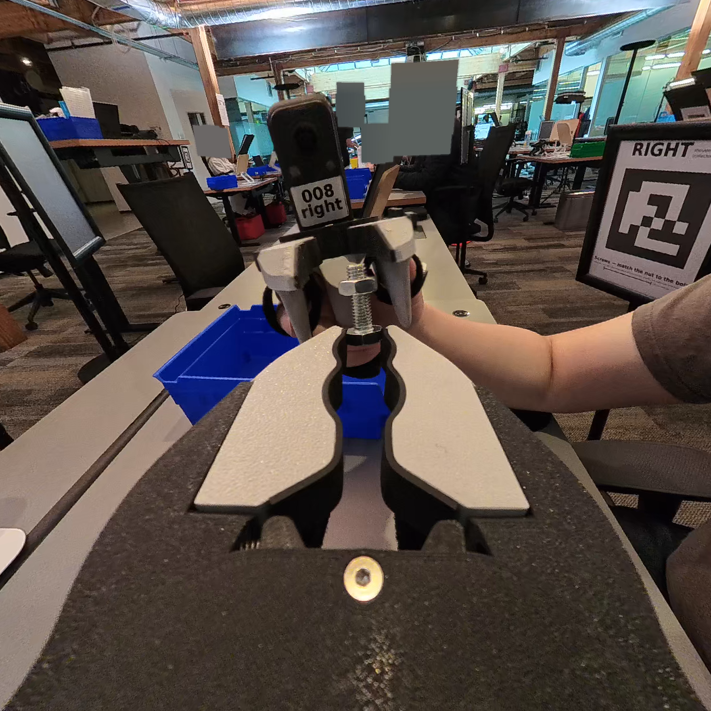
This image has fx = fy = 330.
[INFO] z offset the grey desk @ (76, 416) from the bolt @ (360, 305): 400 millimeters
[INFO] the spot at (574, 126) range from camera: 3666 millimeters
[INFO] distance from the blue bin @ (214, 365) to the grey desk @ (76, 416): 226 millimeters
